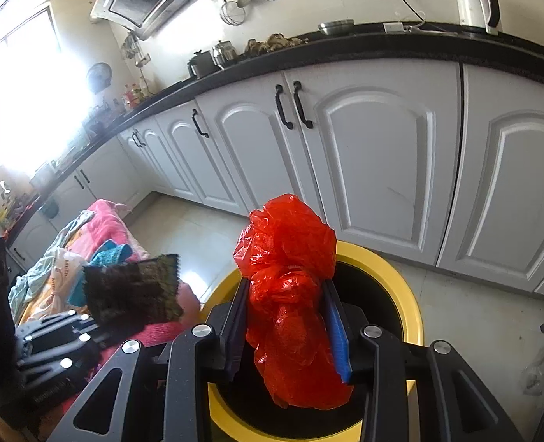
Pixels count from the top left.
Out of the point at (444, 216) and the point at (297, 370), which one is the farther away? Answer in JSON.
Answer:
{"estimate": "point at (444, 216)"}
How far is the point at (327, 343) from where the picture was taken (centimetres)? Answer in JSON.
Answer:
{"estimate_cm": 9.6}
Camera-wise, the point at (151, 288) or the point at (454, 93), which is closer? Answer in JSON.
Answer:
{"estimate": "point at (151, 288)"}
